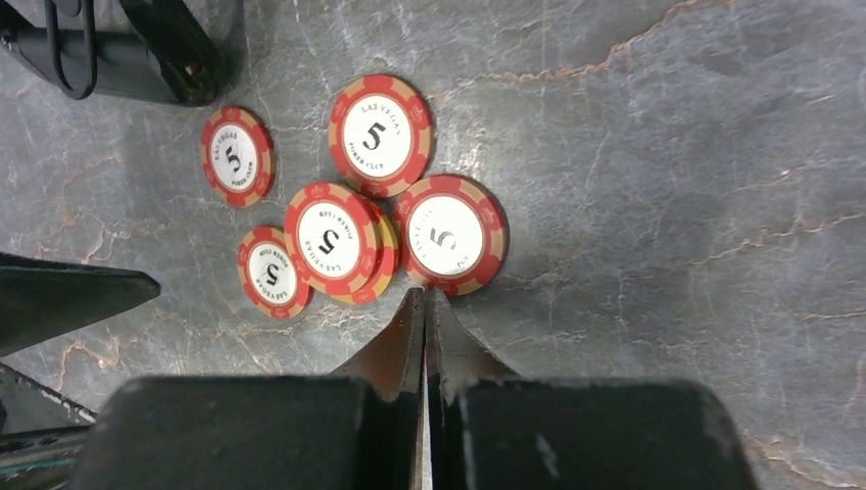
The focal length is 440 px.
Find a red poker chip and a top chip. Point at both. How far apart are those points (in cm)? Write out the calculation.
Red poker chip: pixel (449, 216), depth ≈ 14.1 cm
Top chip: pixel (380, 128), depth ≈ 14.4 cm
Offset in the image plane ≈ 3.7 cm
Depth offset = 14.4 − 14.1 = 0.3 cm
Distance = √(offset in the image plane² + depth offset²) = √(3.7² + 0.3²) = 3.7 cm
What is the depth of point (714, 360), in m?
0.12
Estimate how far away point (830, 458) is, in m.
0.11
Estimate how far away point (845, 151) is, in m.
0.10
